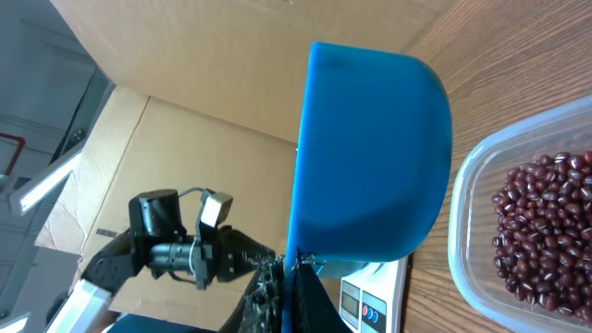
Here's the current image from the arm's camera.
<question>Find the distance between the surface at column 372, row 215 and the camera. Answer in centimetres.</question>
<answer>9.0</answer>
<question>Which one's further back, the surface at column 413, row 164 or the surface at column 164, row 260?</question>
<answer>surface at column 164, row 260</answer>
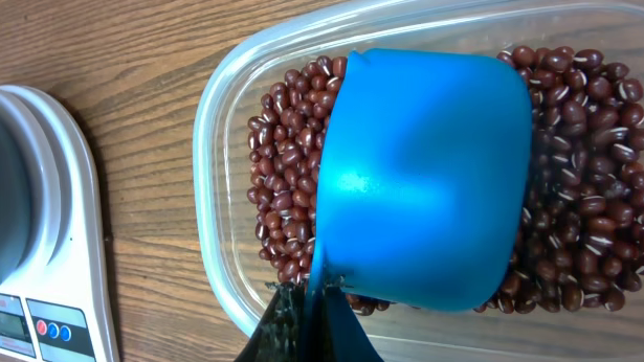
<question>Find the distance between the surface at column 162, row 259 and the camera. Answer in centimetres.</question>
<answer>23.3</answer>
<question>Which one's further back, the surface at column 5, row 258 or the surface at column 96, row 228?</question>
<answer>surface at column 96, row 228</answer>
